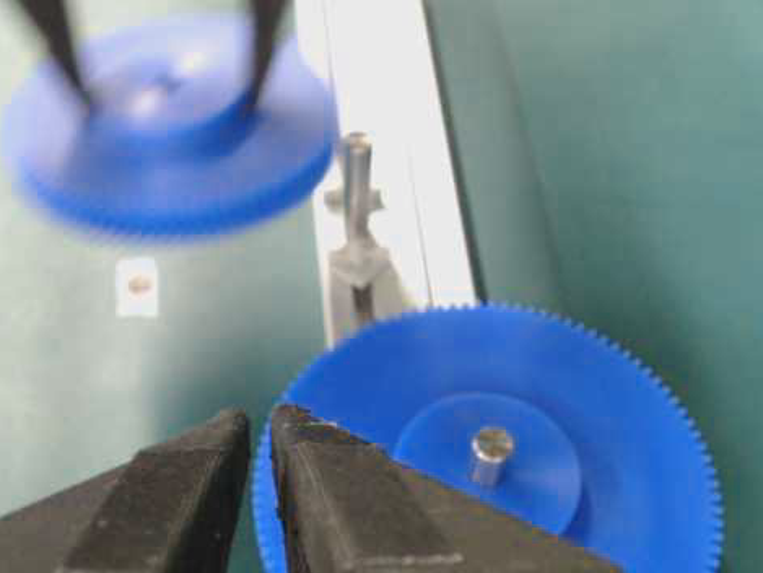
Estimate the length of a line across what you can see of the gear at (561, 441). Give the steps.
Actual span ≈ 13.7 cm
Edge pixels: (371, 327), (722, 537)
Span in pixels = √((722 − 371)² + (537 − 327)²) = 409 px
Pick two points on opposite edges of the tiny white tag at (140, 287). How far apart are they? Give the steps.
Actual span ≈ 1.9 cm
Edge pixels: (116, 287), (158, 287)
Span in pixels = 158 − 116 = 42 px
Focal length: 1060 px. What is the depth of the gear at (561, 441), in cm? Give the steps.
Distance = focal length × actual span / span in pixels = 1060 × 13.7 / 409 = 35.5 cm
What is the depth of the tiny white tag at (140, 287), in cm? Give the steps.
Distance = focal length × actual span / span in pixels = 1060 × 1.9 / 42 = 48.0 cm
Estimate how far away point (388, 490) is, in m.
0.111
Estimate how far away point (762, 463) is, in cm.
40.7
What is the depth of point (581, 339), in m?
0.378
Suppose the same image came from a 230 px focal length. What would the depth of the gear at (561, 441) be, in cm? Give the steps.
Distance = focal length × actual span / span in pixels = 230 × 13.7 / 409 = 7.7 cm
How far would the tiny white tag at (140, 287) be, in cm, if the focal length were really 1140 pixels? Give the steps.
Distance = focal length × actual span / span in pixels = 1140 × 1.9 / 42 = 51.6 cm
